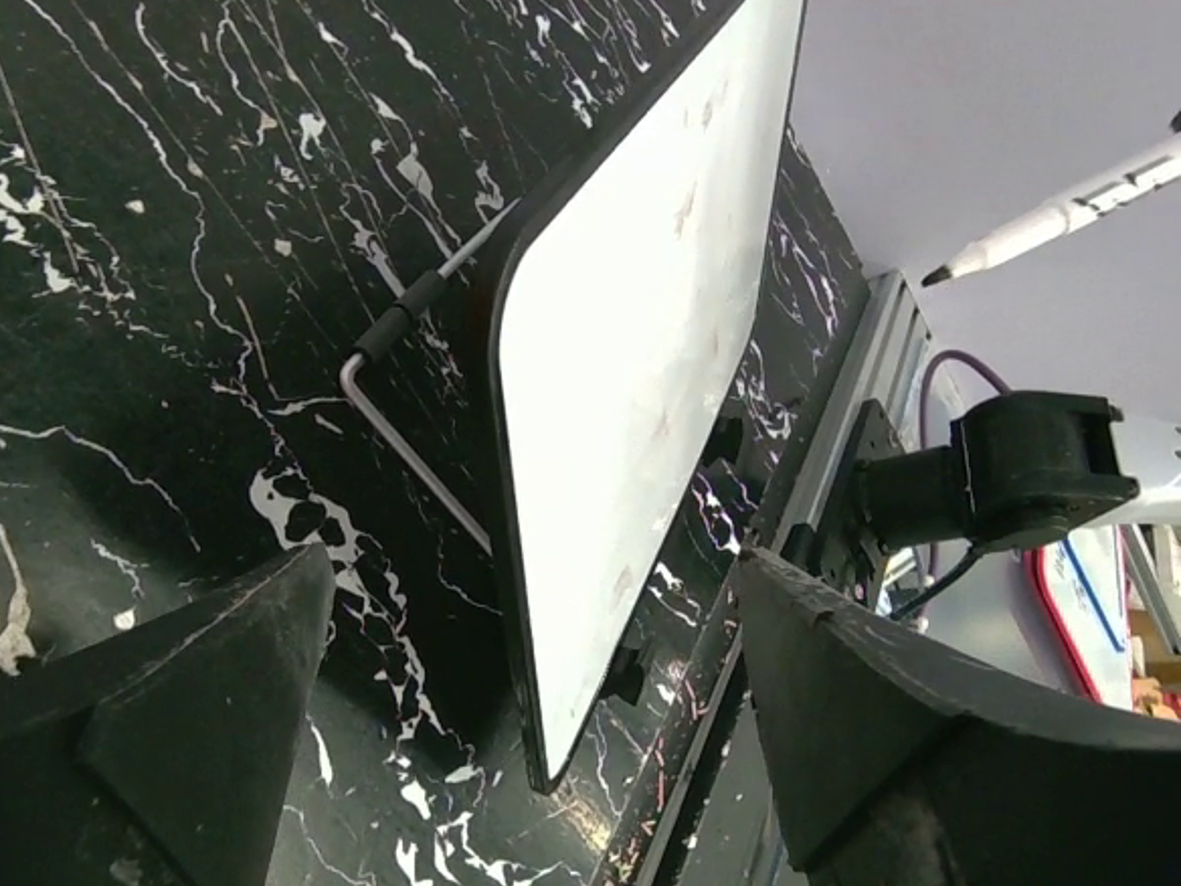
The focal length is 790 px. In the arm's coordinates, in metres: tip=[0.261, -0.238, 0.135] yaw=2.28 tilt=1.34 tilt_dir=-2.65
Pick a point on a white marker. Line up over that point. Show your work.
White marker: at (1070, 211)
Going straight down, the gripper lands at: (244, 645)
Error right in the image ≈ 0.099 m
Error up in the image ≈ 0.091 m
Image right, in the arm's axes = (cos(yaw), sin(yaw)) = (cos(2.28), sin(2.28)) = (-0.651, 0.759)
Image up, in the arm's axes = (-sin(yaw), cos(yaw)) = (-0.759, -0.651)
Move = error right × image right + error up × image up = 0.099 × (-0.651, 0.759) + 0.091 × (-0.759, -0.651) = (-0.134, 0.016) m
New position = tip + move = (0.261, -0.238) + (-0.134, 0.016) = (0.127, -0.222) m
Distance to move = √((-0.134)² + 0.016²) = 0.135 m
Lined up already (within 0.02 m)? 0.135 ≥ 0.02, so no
